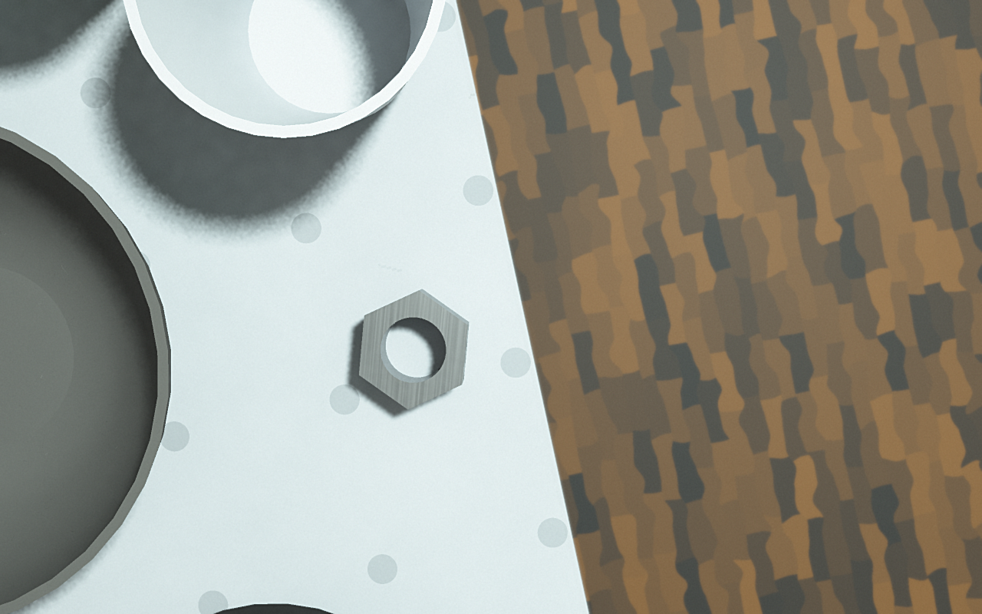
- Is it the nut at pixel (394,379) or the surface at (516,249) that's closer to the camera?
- The nut at pixel (394,379).
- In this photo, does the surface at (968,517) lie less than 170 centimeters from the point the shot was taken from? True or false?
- True.
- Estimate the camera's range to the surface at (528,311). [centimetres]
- 116.4 centimeters.
